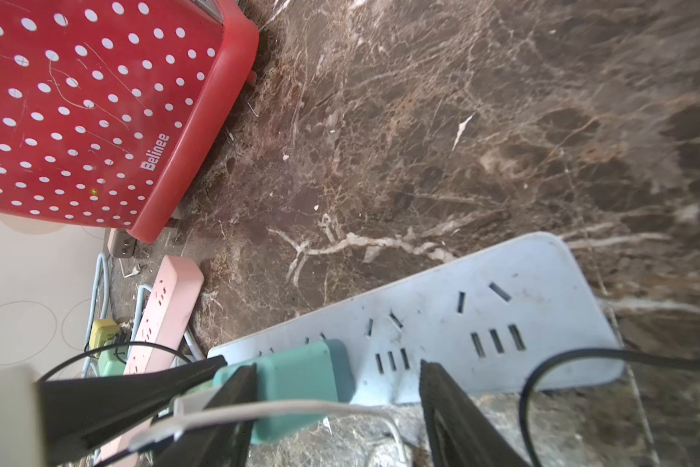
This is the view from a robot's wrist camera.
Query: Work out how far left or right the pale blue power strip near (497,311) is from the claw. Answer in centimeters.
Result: It comes to 6.5 cm right.
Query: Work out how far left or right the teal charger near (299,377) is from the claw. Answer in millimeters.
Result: 17 mm left, roughly.
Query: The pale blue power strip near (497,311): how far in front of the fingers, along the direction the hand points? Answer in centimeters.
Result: Around 2.4 cm forward.
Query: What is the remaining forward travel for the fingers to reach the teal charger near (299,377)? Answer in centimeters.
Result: Still 0.8 cm.
